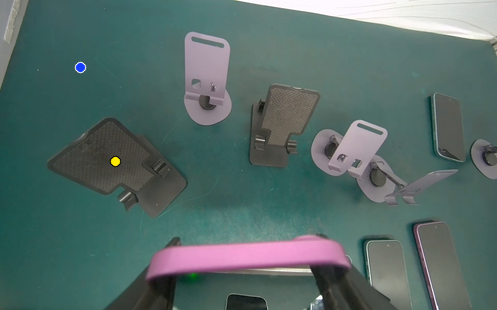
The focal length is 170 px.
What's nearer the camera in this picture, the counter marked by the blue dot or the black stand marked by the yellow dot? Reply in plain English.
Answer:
The black stand.
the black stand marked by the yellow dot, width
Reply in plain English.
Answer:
roughly 75 mm
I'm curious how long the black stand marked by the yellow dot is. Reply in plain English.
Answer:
Probably 143 mm.
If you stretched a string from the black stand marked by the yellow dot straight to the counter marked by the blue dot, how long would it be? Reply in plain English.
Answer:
Estimated: 234 mm.
